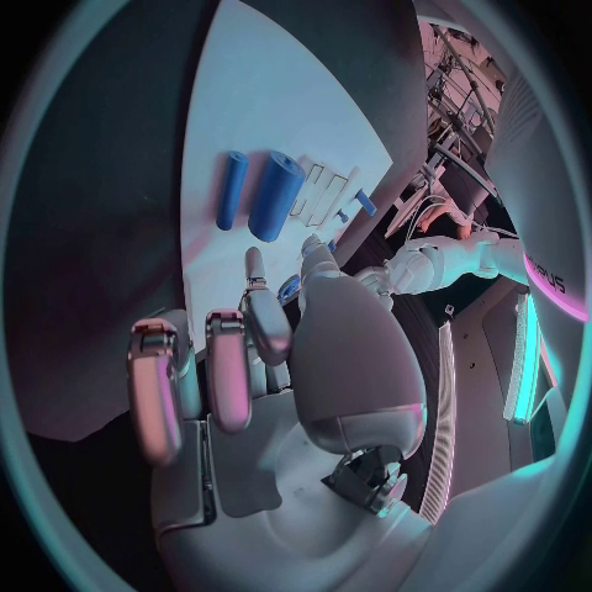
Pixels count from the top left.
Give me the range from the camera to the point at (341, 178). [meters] About 0.173 meters
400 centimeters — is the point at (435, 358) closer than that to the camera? Yes
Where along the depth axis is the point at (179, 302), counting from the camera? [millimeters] About 174 millimeters
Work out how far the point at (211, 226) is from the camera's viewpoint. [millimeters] About 131 millimeters
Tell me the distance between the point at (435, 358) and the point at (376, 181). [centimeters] About 273.4 centimeters
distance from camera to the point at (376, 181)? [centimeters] About 30.2 centimeters
